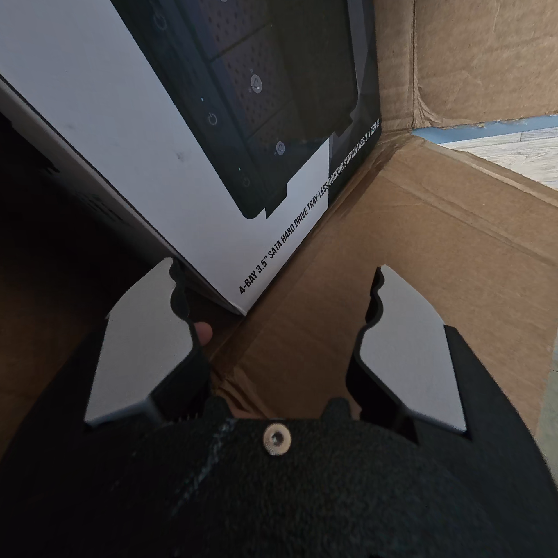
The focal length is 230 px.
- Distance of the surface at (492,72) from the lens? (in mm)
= 170
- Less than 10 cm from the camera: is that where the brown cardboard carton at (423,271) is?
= No.
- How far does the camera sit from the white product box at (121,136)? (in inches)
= 3.6
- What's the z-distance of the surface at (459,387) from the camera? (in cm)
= 6.3
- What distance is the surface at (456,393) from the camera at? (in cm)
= 6.2
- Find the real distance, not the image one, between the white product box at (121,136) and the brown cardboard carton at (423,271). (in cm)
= 18.6
